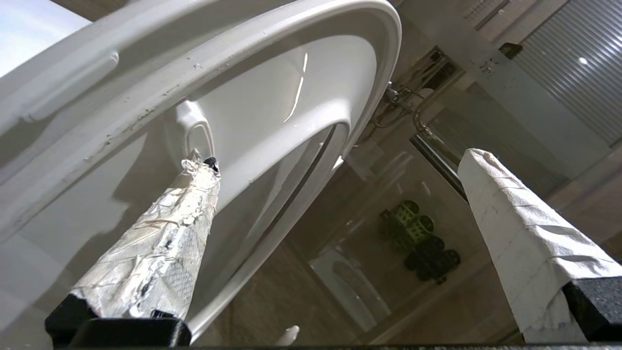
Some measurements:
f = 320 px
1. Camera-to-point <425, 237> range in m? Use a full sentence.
From the look of it, point <425, 237> is 1.54 m from the camera.
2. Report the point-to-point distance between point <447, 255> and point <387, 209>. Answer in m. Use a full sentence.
The vector from point <447, 255> to point <387, 209> has a length of 0.36 m.
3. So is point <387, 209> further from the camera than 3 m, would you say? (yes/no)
no
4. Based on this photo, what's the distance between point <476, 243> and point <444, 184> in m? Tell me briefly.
The 3D distance between point <476, 243> and point <444, 184> comes to 0.31 m.
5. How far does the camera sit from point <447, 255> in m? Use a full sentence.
From where the picture was taken, point <447, 255> is about 1.52 m away.
